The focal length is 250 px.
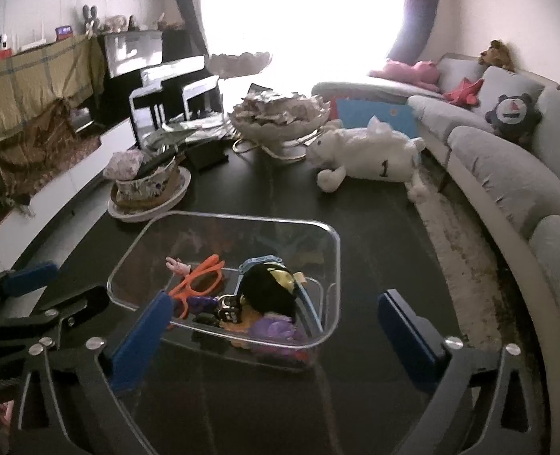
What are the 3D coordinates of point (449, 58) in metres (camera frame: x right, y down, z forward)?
(1.693, -1.637, 1.545)

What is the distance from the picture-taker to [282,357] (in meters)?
0.247

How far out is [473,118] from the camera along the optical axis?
3.346 ft

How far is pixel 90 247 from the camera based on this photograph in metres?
0.389

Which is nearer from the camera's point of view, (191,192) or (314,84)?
(191,192)

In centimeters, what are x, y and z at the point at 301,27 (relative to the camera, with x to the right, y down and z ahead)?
(23.7, -207.6, 192.3)

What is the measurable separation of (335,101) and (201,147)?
0.393m

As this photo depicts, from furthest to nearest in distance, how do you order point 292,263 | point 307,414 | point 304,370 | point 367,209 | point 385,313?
1. point 367,209
2. point 292,263
3. point 304,370
4. point 307,414
5. point 385,313

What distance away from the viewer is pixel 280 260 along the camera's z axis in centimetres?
31.3

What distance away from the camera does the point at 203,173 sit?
58.4 cm

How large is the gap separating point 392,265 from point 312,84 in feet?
5.868

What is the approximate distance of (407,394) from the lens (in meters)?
0.195

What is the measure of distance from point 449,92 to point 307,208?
2112 mm

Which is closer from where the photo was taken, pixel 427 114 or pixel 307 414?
pixel 307 414

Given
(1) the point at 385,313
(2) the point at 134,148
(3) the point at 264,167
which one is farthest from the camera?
(2) the point at 134,148

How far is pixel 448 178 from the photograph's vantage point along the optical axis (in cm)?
113.0

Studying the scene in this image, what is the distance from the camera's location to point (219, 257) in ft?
1.125

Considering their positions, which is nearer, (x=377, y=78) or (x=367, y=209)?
(x=367, y=209)

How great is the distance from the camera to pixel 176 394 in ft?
0.686

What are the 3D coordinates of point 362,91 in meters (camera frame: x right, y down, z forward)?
(0.633, -1.027, 1.590)

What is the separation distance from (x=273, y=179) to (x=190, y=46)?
2656mm

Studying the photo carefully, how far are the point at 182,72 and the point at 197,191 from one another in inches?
75.19

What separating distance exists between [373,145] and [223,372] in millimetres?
496
